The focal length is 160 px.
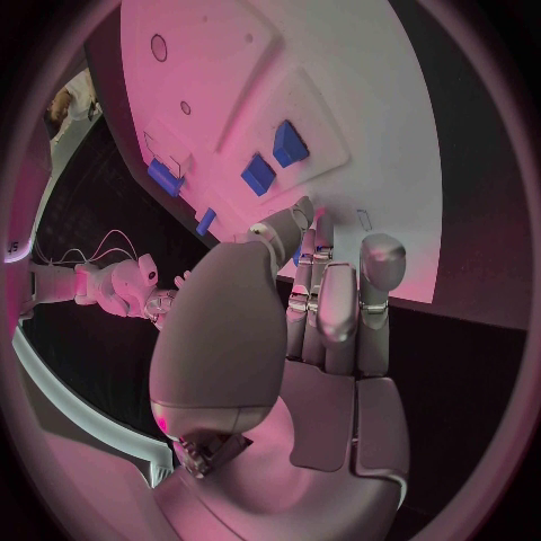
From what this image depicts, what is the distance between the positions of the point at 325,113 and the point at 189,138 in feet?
0.492

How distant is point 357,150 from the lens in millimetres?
73

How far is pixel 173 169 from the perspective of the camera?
0.168 metres

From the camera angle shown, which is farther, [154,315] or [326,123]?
[154,315]

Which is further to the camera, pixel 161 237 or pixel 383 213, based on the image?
pixel 161 237

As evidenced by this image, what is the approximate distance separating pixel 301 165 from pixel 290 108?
33mm

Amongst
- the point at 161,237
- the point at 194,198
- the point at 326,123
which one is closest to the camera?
the point at 326,123

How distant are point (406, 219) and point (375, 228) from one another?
0.090ft

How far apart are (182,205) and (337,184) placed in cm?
42.5

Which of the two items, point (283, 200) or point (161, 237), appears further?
point (161, 237)

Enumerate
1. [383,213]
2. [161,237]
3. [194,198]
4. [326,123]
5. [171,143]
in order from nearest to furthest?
[326,123], [383,213], [171,143], [194,198], [161,237]

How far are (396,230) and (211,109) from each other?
0.539 ft

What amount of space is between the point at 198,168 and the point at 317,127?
170mm

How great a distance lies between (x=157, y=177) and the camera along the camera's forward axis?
19.2cm

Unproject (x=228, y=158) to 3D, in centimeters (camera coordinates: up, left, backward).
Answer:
(9.2, 4.5, -13.5)

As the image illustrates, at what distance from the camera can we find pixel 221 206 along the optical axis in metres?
0.215

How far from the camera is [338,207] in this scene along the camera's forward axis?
0.116 m

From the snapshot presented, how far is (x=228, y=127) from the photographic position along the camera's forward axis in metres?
0.102

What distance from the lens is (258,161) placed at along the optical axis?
10.6 cm

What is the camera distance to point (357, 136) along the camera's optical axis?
0.066 metres

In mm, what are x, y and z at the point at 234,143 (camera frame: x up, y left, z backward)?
(92, 34, -118)

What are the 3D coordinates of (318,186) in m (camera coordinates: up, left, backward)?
(0.054, -0.037, -0.112)

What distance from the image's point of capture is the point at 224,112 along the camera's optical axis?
8.6cm
